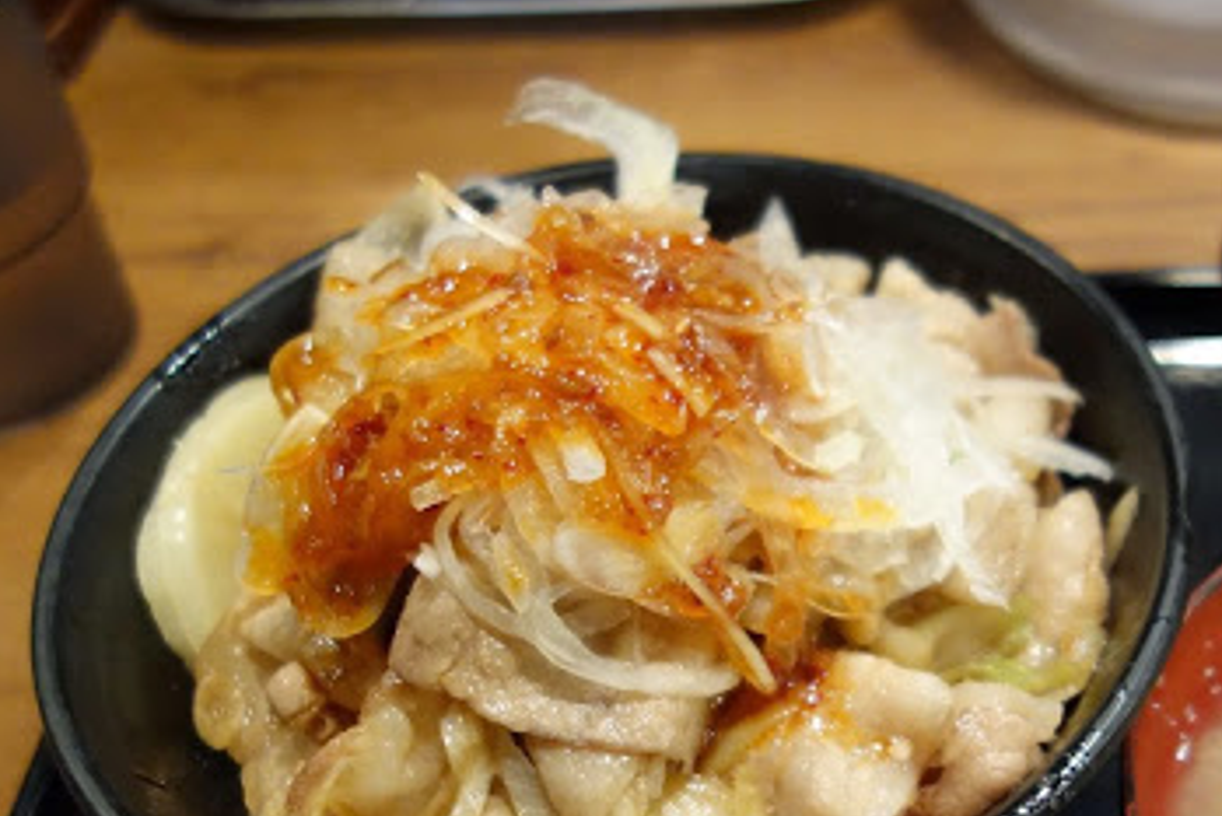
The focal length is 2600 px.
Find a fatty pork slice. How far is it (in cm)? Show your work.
Position in the image: (533, 684)
Edge pixels: (397, 632), (695, 751)
Size in the image = sqrt((695 - 397)^2 + (751 - 632)^2) = 321 px
Real size ≈ 4.3 cm
Depth = focal length * real size / size in the image = 2600 * 4.3 / 321 = 34.8 cm
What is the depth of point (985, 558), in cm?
37.7
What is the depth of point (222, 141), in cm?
58.1
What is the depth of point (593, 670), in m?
0.35
